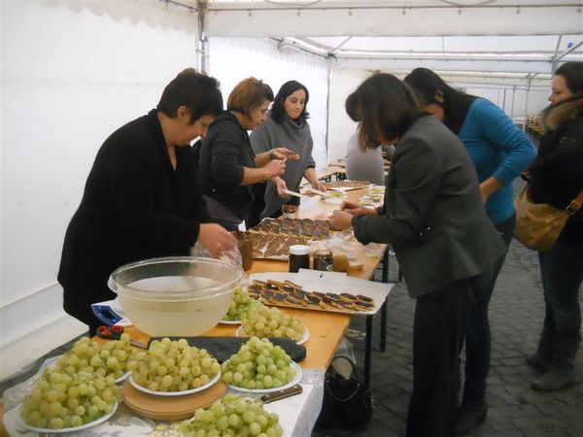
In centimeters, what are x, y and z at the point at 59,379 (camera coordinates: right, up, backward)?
(-47, -33, -108)

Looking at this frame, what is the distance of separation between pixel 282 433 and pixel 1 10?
2.62m

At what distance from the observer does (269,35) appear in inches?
181

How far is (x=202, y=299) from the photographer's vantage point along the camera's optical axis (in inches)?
55.0

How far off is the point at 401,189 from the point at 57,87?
2.30 meters

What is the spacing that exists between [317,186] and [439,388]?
2.43 m

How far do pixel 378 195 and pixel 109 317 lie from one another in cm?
302

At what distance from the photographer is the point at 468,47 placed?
314 inches

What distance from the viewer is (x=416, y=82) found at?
88.4 inches

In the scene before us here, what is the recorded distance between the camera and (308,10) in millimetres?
4434

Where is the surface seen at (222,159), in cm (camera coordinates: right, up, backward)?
(-35, 30, -273)

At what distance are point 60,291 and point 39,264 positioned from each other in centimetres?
30

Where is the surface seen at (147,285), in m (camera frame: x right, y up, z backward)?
(-0.42, -0.20, -1.57)

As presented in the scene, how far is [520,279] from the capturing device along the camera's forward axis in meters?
5.10

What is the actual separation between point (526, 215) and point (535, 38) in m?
5.55

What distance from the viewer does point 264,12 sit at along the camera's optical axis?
4.52 metres

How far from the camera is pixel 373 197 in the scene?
4.30 meters

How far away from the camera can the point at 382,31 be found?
4367 millimetres

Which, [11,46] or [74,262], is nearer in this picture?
[74,262]

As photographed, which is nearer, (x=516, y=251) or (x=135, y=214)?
(x=135, y=214)

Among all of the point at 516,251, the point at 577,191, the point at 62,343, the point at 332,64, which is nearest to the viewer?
the point at 577,191

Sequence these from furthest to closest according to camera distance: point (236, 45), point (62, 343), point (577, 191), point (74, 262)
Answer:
point (236, 45) → point (62, 343) → point (577, 191) → point (74, 262)

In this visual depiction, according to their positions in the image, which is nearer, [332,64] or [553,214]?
[553,214]
